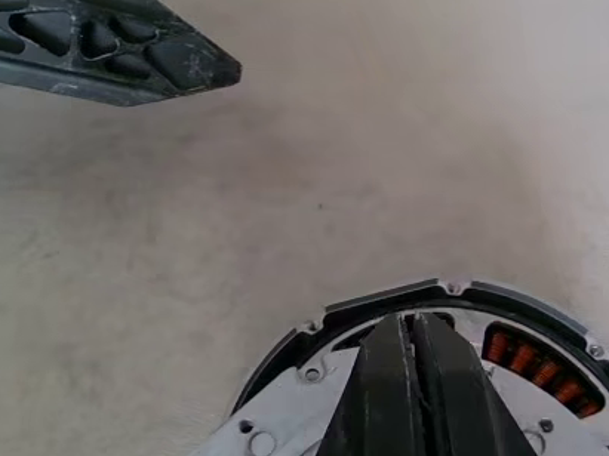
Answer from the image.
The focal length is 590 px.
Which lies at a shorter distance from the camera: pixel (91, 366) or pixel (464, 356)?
pixel (464, 356)
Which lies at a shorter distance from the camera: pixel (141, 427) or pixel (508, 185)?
pixel (141, 427)
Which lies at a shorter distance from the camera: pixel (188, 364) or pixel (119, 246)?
pixel (188, 364)
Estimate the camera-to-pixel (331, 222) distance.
0.176 m
